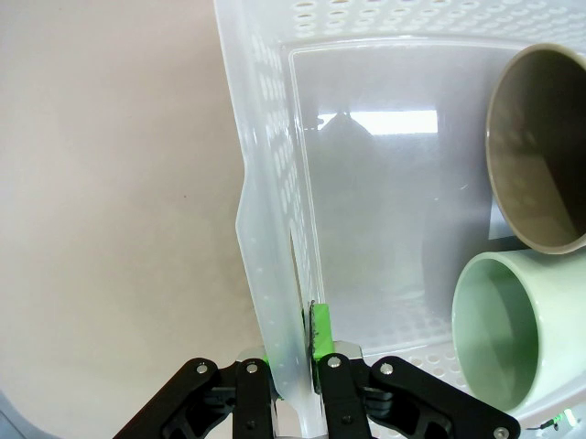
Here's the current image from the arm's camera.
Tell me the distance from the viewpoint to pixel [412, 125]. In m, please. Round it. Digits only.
0.17

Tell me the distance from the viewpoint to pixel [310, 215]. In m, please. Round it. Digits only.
0.19

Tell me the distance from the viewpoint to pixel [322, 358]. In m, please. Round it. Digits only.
0.10

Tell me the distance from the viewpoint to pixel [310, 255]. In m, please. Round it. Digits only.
0.19

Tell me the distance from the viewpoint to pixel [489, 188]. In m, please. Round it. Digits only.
0.19

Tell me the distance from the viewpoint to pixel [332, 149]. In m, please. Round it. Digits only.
0.17

